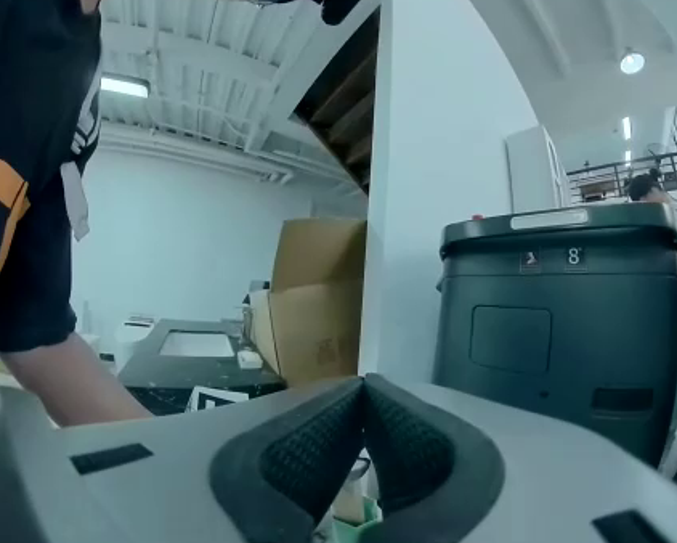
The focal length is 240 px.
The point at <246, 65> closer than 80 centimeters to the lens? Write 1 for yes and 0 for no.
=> 0
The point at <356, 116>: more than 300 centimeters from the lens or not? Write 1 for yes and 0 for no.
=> 0
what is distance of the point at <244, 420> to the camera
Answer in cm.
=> around 7.0 centimeters
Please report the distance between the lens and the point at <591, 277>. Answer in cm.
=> around 28.0 centimeters
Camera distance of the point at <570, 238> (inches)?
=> around 12.1 inches
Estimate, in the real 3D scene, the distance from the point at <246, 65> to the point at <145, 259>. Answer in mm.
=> around 2809 millimeters
